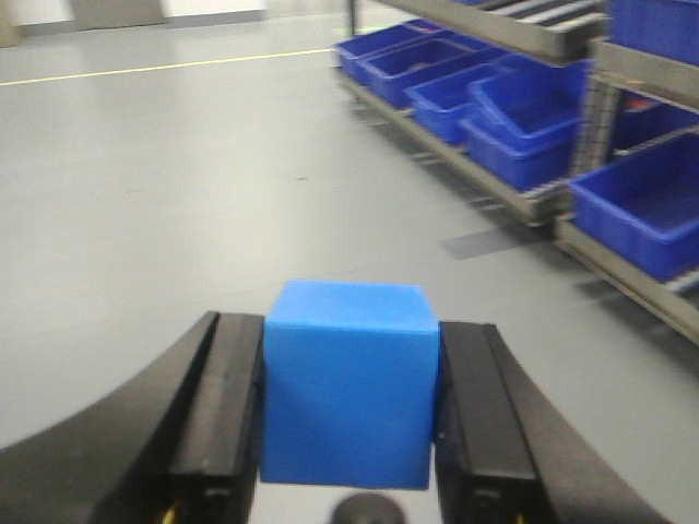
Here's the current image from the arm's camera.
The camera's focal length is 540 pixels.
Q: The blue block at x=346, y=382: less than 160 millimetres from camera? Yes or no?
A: Yes.
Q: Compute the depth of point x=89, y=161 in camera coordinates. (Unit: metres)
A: 2.563 metres.
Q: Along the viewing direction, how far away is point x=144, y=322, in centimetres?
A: 159.3 centimetres.
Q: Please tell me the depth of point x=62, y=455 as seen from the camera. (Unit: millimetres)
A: 71 millimetres.
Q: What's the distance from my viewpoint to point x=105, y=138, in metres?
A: 2.784 metres.
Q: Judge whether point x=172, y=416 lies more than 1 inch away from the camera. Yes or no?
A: Yes.
